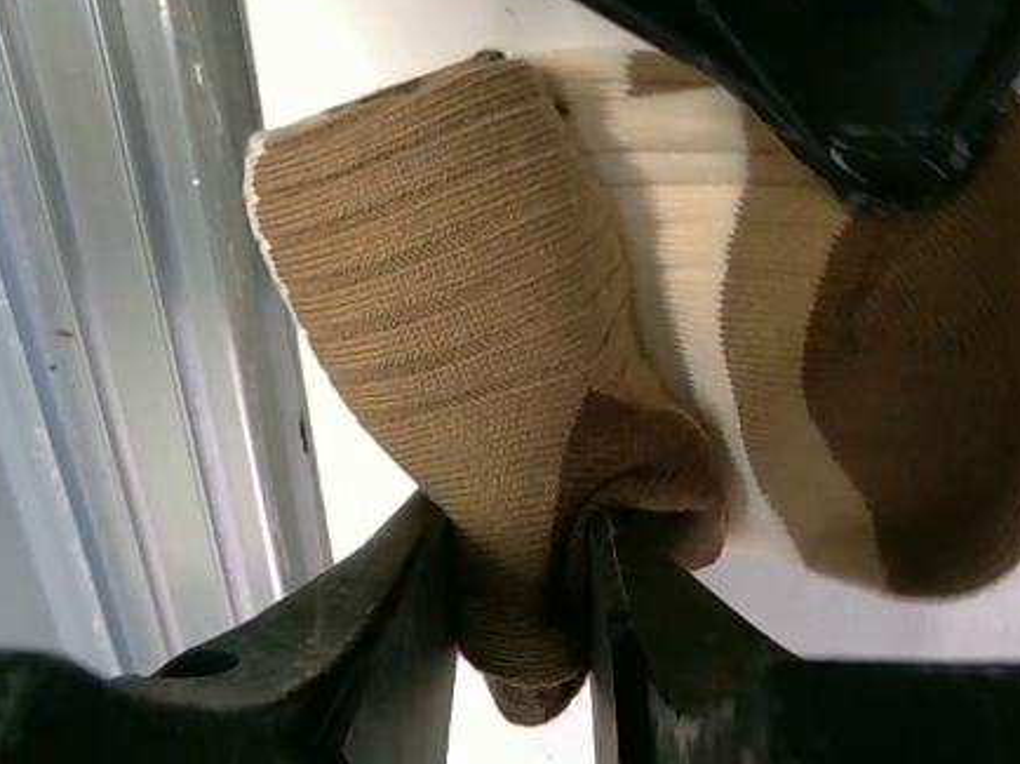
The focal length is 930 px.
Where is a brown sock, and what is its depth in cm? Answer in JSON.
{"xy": [435, 222], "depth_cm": 11.1}
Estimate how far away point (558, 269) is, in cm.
11.5
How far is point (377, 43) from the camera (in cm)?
15.1
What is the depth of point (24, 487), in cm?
24.4
